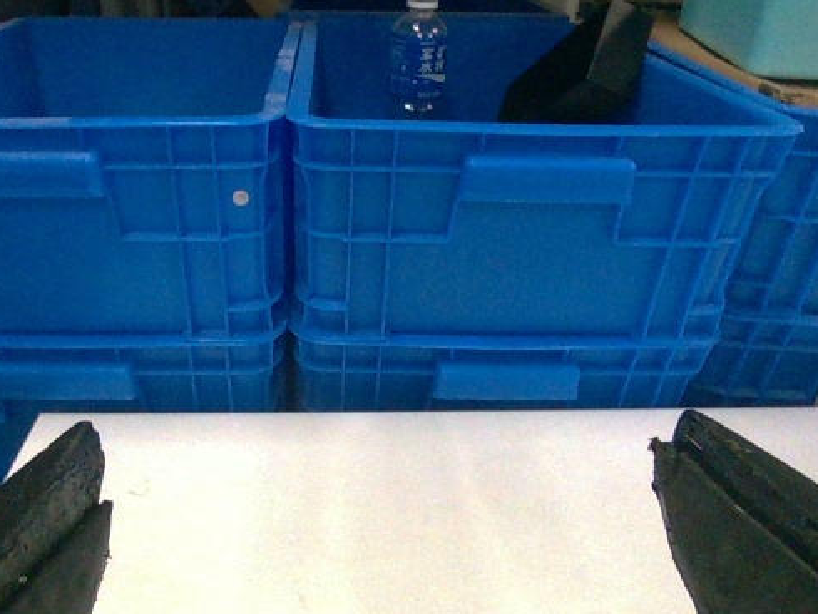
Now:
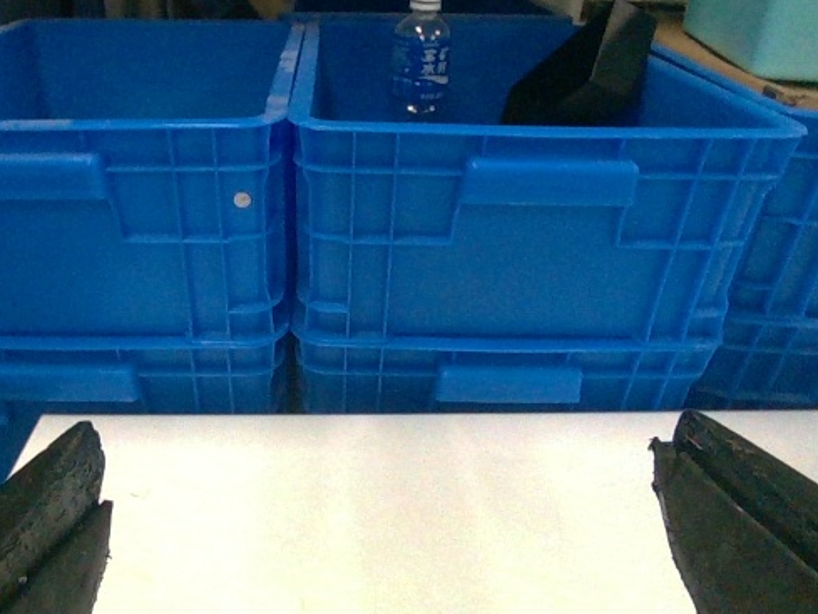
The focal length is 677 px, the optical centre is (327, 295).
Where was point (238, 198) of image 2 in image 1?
[236, 196]
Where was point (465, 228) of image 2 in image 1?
[463, 226]
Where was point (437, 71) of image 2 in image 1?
[434, 69]
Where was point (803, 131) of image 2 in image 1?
[799, 128]
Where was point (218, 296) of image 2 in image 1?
[216, 294]
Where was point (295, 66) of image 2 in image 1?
[293, 63]
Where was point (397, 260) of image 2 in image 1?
[395, 257]
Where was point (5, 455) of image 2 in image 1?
[4, 454]
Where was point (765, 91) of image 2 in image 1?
[761, 89]
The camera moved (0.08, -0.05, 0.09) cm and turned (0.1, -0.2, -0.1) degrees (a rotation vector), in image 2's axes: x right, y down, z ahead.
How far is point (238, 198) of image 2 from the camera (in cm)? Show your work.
In image 1: (236, 196)
Lens distortion: small
Corrected for the turn = (236, 196) rotated by (-0.1, 0.2, 0.1) degrees = (239, 197)
Shift in x = 239 - 238 = 1 px, too small to triangulate
Estimated depth ≈ 41.7 cm
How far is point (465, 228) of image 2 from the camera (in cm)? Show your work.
In image 1: (463, 226)
Lens distortion: small
Corrected for the turn = (463, 226) rotated by (-0.1, 0.2, 0.1) degrees = (466, 227)
Shift in x = 466 - 465 = 1 px, too small to triangulate
Estimated depth ≈ 43.2 cm
